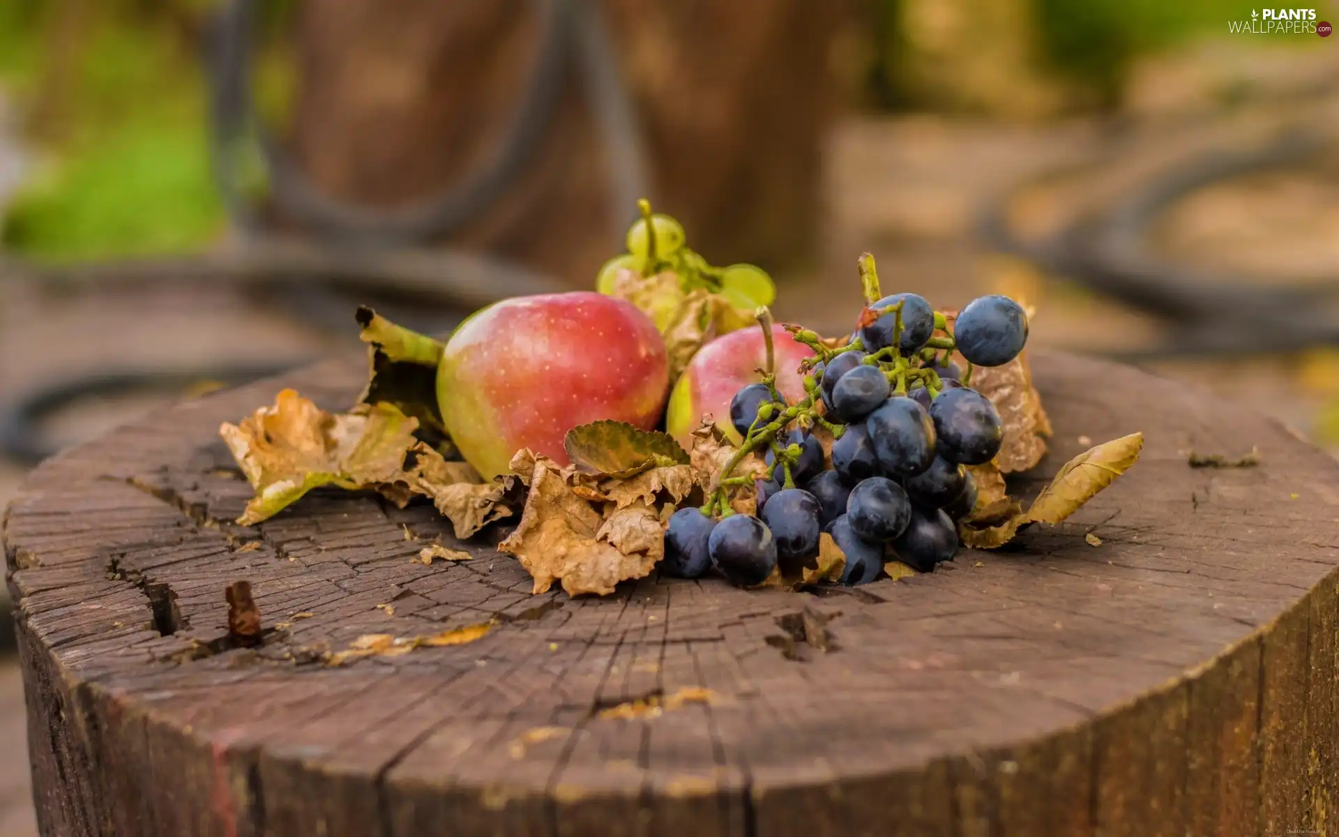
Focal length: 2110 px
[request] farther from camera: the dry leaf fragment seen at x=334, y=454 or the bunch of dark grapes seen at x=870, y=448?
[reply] Farther: the dry leaf fragment
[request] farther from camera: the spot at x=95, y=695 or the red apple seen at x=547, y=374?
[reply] Farther: the red apple seen at x=547, y=374
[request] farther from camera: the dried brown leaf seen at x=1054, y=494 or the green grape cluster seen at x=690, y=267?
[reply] Farther: the green grape cluster
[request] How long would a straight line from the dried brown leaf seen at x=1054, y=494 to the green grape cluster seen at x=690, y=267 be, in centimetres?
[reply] 18.1 centimetres or so.
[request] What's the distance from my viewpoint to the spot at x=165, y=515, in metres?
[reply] Roughly 0.689 metres from the viewpoint.
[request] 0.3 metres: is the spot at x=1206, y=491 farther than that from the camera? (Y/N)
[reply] Y
